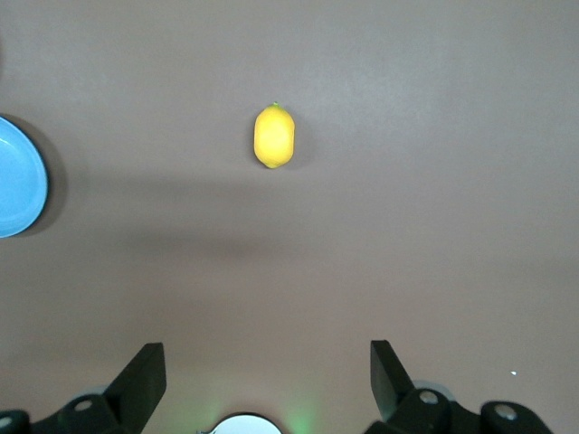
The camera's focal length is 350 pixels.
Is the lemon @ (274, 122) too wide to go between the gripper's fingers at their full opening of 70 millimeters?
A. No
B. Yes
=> A
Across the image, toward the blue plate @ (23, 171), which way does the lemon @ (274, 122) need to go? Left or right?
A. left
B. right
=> A
